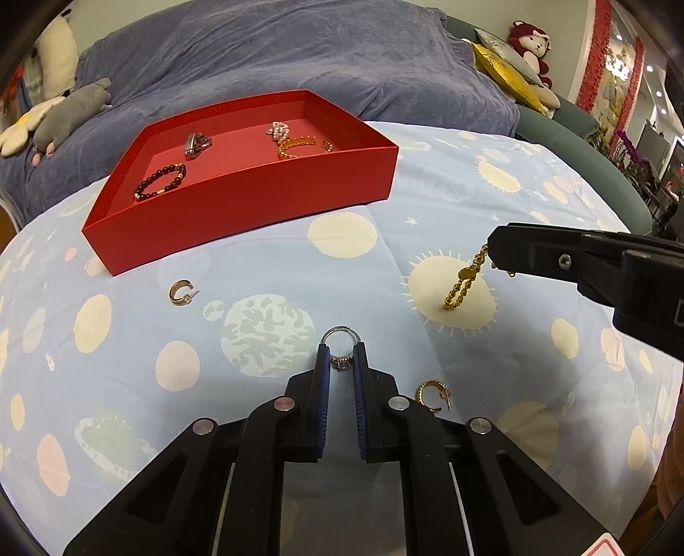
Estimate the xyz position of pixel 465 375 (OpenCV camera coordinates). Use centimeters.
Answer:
(6.7, 4.8, 12.9)

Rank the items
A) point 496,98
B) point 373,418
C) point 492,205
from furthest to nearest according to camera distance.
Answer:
point 496,98 > point 492,205 > point 373,418

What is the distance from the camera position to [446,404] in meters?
0.120

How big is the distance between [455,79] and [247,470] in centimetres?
132.0

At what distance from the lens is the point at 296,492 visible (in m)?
0.090

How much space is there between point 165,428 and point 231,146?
30.7cm

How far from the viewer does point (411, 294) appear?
16.0cm

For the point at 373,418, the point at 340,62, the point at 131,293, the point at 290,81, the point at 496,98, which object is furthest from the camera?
the point at 496,98

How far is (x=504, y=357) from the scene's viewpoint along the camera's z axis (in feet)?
0.447

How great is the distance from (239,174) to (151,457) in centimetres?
16.9

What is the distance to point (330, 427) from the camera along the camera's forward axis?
0.110 meters

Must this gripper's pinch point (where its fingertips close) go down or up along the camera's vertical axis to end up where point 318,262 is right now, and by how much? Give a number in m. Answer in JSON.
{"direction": "up", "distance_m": 0.051}

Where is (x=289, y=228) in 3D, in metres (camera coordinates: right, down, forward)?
(-0.040, -0.043, 0.187)

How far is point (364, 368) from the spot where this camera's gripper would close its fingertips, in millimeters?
30

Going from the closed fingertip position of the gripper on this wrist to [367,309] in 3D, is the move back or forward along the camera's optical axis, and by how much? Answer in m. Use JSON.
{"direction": "forward", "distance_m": 0.021}

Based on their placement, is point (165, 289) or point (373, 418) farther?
point (165, 289)

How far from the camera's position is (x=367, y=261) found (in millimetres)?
174

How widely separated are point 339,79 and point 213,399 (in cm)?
87.4

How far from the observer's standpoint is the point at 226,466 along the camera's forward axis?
0.062 m

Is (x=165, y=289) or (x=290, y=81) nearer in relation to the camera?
(x=165, y=289)

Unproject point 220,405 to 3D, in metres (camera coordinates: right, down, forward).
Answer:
(-0.060, 0.058, 0.111)

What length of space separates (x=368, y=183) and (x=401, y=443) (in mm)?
180

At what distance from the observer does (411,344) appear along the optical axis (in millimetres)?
140

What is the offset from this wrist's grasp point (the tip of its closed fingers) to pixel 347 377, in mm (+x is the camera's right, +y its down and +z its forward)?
(2, 10, -4)

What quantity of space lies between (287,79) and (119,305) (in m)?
0.784

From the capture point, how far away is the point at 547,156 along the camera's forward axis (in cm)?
41.5
